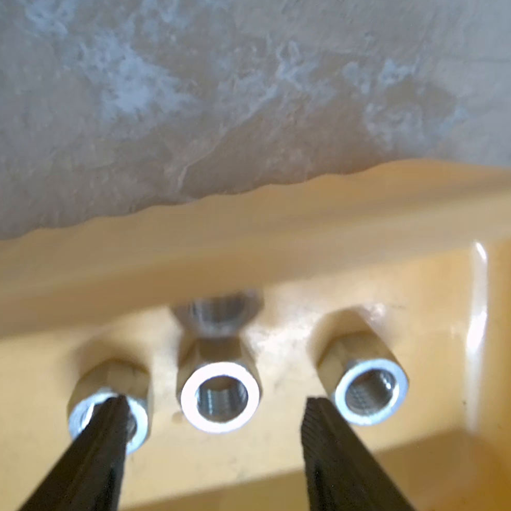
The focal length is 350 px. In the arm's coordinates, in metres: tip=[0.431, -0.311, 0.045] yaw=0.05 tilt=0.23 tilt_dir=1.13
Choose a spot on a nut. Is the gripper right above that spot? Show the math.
Nut: at (216, 372)
Where the gripper would land: (219, 381)
Gap right in the picture ≈ -0.001 m
Gap up in the picture ≈ 0.007 m
Picture right, in the arm's axes = (cos(yaw), sin(yaw)) = (cos(0.05), sin(0.05)) = (0.999, 0.050)
Picture up, in the arm's axes = (-sin(yaw), cos(yaw)) = (-0.050, 0.999)
Move = gap right · picture right + gap up · picture up = -0.001 · (0.999, 0.050) + 0.007 · (-0.050, 0.999) = (-0.001, 0.007) m
Target = tip + move = (0.431, -0.311) + (-0.001, 0.007) = (0.430, -0.304) m
Length of the move = √((-0.001)² + 0.007²) = 0.007 m
Lined up (within 0.02 m)? 0.007 < 0.02, so yes
